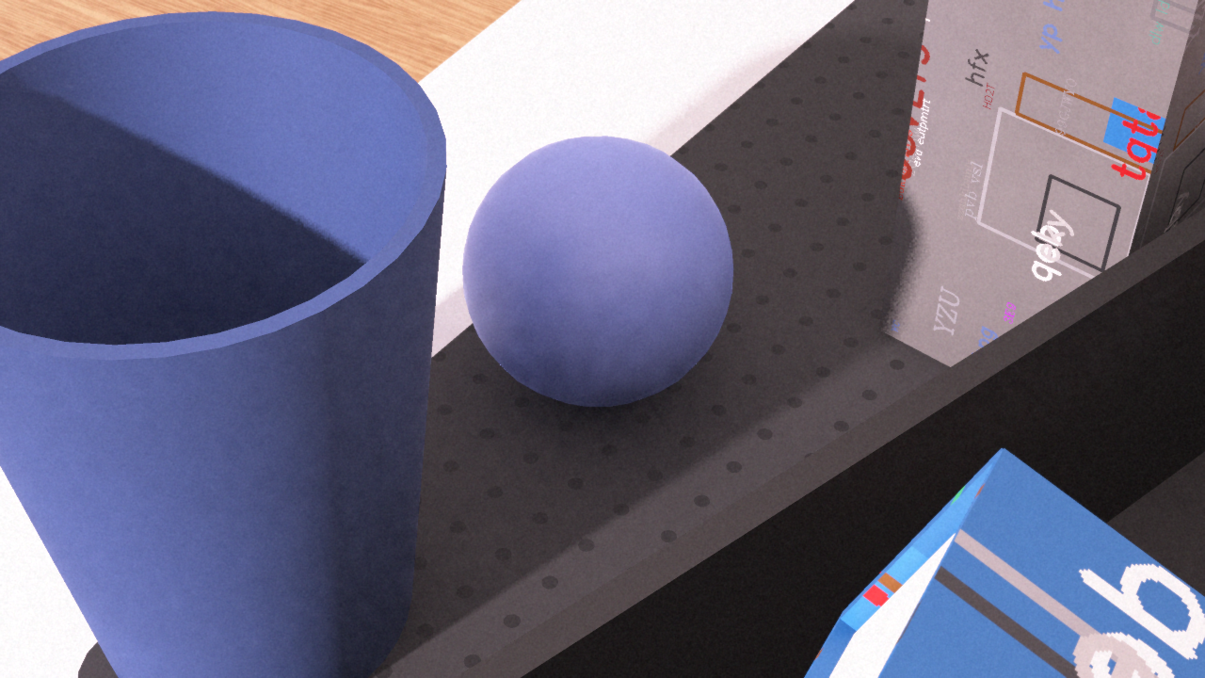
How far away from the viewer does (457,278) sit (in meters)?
0.41

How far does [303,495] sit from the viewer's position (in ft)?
0.90

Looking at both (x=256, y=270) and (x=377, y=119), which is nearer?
(x=377, y=119)

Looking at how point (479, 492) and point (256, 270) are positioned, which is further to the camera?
point (479, 492)

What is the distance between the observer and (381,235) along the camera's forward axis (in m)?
0.31

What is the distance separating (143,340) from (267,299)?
0.02 meters

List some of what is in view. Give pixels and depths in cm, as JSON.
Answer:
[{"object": "cup", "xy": [251, 429], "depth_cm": 25.7}]

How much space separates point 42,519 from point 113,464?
3.2cm

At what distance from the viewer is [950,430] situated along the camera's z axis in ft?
0.93

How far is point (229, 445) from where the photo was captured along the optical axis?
10.16 inches

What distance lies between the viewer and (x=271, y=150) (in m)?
0.31

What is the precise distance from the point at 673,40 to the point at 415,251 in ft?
0.79

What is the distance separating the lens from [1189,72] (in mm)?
316

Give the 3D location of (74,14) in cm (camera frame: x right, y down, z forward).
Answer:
(-48.9, -30.1, 163.7)

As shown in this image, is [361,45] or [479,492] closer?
[361,45]

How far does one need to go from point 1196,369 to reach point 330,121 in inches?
6.70

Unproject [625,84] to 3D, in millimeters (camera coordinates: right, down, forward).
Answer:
(6, -68, 470)

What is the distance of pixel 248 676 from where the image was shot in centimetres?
30.8
